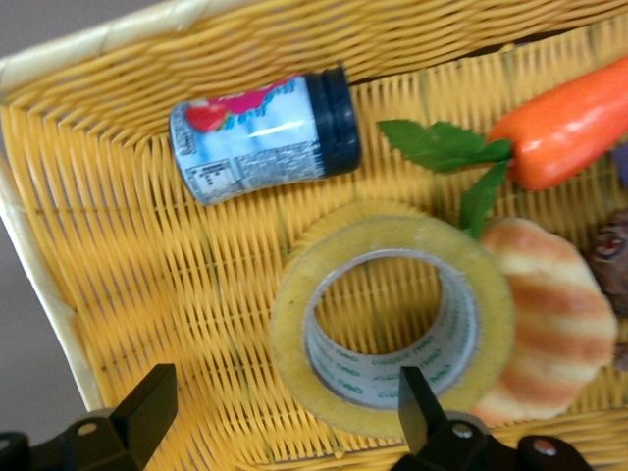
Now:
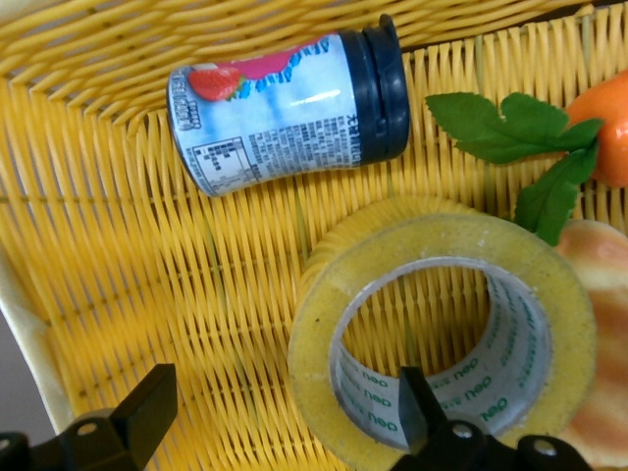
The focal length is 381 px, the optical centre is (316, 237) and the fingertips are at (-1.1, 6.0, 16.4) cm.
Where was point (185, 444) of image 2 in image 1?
[189, 417]
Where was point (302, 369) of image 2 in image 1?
[281, 342]
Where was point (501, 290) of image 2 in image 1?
[446, 277]
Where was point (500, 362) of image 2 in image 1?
[448, 336]
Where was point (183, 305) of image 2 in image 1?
[184, 297]
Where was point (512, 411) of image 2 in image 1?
[453, 373]
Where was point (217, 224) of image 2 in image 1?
[211, 227]
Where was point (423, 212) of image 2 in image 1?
[379, 213]
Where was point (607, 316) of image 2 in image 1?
[530, 295]
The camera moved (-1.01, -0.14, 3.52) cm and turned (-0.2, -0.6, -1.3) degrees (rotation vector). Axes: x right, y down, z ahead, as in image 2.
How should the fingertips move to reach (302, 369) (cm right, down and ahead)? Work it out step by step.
Same point in image 1: (281, 342)
Lens distortion: small
Corrected for the turn = (281, 342) rotated by (0.2, 0.6, 1.3) degrees = (283, 340)
Shift in y = 340 - 369 = -29 px
Pixels from centre = 340 - 237 = 103 px
Depth = (focal length * move down - pixels from centre * move ahead) / shift = (381 * (-0.14) - 103 * 3.52) / (-29) = (-53.34 - 362.56) / (-29) = -415.9 / (-29) = 14.3 cm
Right of the camera = (x - centre x) * depth / focal length = (302 - 316) * 14.3 / 381 = -0.5 cm
Down from the camera = (y - centre y) * depth / focal length = (369 - 237) * 14.3 / 381 = 5.0 cm
From the fingertips = (right, down, depth) - fingertips = (-0.5, 5.0, 14.3) - (-1.1, 6.0, 16.4) = (0.6, -1.0, -2.1) cm
If I closed now, would that point be between the fingertips? maybe
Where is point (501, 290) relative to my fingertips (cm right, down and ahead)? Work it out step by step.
Same point in image 1: (446, 277)
Lens distortion: small
Corrected for the turn = (446, 277) rotated by (0.2, 0.6, 1.3) degrees = (449, 279)
Shift in x = 449 - 501 = -52 px
Pixels from centre = 449 - 316 = 133 px
Depth = (focal length * move right - pixels from centre * move ahead) / shift = (381 * (-1.01) - 133 * 3.52) / (-52) = (-384.81 - 468.16) / (-52) = -852.97 / (-52) = 16.4 cm
Right of the camera = (x - centre x) * depth / focal length = (501 - 316) * 16.4 / 381 = 8.0 cm
Down from the camera = (y - centre y) * depth / focal length = (290 - 237) * 16.4 / 381 = 2.3 cm
From the fingertips = (right, down, depth) - fingertips = (8.0, 2.3, 16.4) - (-1.1, 6.0, 16.4) = (9.1, -3.7, 0.0) cm
If I closed now, would that point be between the fingertips? no
